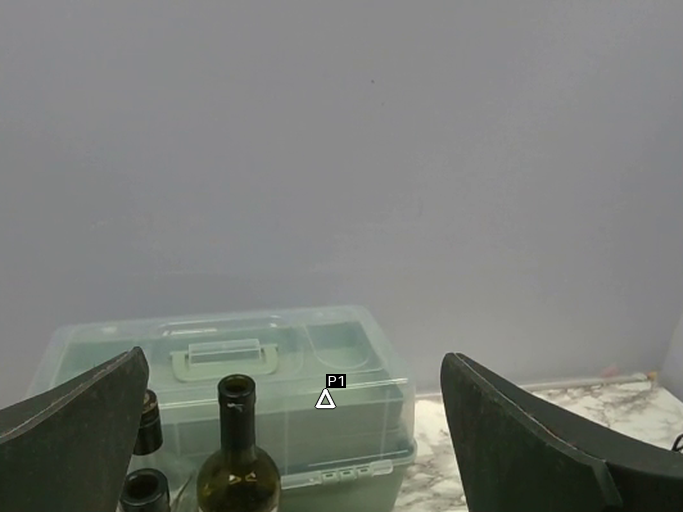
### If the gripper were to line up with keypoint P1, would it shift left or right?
right

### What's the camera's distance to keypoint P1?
0.526 m

